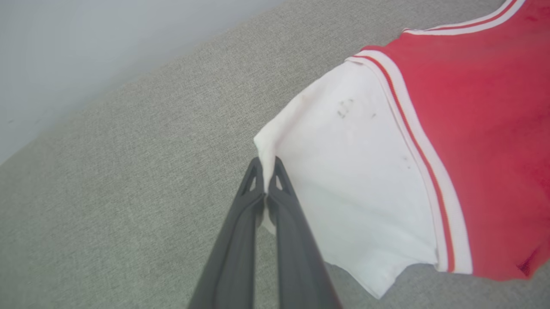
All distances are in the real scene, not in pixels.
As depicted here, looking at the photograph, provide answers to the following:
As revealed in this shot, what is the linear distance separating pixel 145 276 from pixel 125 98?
0.545ft

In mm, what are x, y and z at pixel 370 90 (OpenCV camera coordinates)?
(73, -42, 154)

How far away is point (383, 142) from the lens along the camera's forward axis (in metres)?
0.14

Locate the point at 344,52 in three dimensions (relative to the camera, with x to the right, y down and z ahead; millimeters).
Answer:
(65, -86, 188)

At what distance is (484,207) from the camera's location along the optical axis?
126mm

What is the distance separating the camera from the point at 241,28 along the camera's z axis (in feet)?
0.73

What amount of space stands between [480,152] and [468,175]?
0.02 meters

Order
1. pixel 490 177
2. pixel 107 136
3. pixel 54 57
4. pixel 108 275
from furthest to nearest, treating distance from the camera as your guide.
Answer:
1. pixel 54 57
2. pixel 107 136
3. pixel 108 275
4. pixel 490 177

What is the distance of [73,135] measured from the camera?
203 millimetres

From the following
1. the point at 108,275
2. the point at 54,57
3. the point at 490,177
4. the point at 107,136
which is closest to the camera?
the point at 490,177

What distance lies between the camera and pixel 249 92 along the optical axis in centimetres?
18.8

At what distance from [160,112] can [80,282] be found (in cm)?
15.1

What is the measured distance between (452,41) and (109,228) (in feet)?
1.07

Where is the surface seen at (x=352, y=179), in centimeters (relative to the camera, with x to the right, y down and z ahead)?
(5.2, 2.1, 13.8)

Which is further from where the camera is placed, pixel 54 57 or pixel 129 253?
pixel 54 57

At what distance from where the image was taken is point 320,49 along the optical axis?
194mm

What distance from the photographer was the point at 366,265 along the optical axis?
0.433ft

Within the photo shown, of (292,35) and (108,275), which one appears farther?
(292,35)

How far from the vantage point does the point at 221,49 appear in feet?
0.71

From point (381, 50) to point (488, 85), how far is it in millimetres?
87

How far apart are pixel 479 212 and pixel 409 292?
6.7 cm

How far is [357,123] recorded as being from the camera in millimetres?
149

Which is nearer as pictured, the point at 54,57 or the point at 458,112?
the point at 458,112
